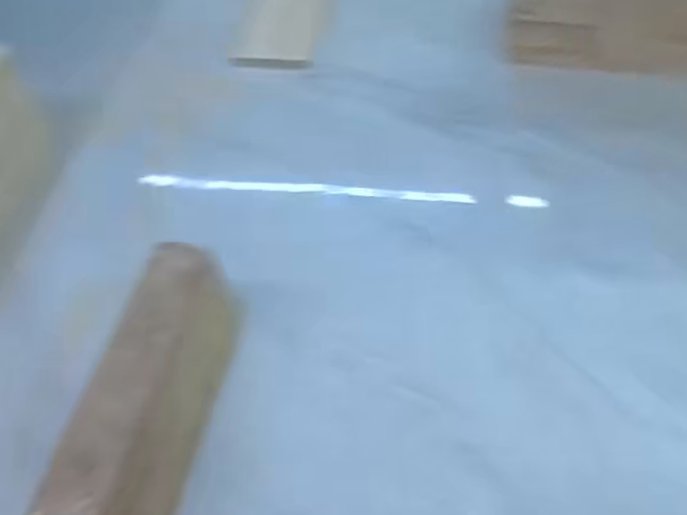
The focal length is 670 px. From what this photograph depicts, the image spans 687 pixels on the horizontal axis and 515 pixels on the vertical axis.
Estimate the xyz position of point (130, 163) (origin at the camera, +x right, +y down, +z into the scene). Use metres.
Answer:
(-0.215, -0.096, 0.681)

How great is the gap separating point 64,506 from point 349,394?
20.4cm

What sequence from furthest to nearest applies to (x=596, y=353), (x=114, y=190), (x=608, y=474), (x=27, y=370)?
(x=114, y=190) → (x=27, y=370) → (x=596, y=353) → (x=608, y=474)

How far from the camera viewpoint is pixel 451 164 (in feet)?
2.007

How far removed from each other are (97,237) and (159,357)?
25.3 cm

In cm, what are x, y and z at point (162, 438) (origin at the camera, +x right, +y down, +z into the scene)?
(-11.7, 11.6, 44.7)

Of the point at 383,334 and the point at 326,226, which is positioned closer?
the point at 383,334

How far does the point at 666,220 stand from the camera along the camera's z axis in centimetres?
55.8

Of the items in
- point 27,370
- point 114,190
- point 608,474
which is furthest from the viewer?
point 114,190

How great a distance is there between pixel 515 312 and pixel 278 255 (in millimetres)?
202

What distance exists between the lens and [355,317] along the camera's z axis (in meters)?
0.546

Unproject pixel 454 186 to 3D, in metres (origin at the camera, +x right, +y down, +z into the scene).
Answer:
(0.100, -0.064, 0.600)

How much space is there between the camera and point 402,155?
0.622m

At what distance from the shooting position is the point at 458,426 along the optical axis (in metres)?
0.492

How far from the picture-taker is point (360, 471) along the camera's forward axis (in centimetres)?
48.4

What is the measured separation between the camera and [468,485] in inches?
18.52

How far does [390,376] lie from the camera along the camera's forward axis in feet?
1.695

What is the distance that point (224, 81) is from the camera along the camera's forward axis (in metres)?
0.729

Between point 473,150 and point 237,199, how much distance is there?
221 millimetres

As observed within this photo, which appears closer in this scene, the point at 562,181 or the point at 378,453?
the point at 378,453

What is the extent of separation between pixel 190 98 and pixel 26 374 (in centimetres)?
31.9

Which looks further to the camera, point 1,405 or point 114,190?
point 114,190

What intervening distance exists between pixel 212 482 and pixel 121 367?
0.380ft
